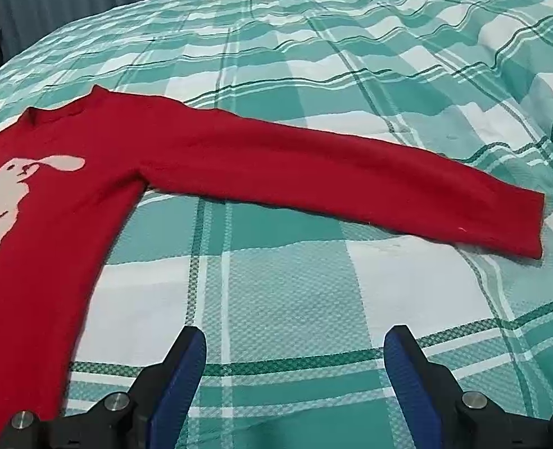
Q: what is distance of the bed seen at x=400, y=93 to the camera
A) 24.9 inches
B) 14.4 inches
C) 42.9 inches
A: B
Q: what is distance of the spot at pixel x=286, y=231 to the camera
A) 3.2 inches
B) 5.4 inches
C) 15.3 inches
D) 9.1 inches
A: D
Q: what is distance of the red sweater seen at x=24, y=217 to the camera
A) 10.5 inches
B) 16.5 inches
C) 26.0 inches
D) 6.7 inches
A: A
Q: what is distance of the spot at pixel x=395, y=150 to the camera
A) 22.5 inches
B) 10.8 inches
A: B
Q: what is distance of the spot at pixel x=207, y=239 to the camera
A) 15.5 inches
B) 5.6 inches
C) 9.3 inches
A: C
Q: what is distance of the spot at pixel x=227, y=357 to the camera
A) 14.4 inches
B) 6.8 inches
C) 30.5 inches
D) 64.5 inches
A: B
